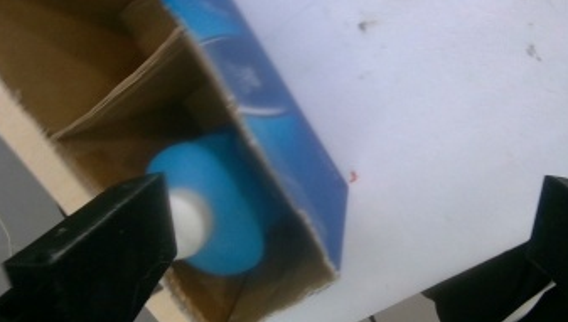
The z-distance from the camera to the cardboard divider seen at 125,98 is 21 cm.
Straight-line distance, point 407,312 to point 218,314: 104 cm.
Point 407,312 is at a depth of 110 cm.
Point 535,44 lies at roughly 29 cm from the camera.
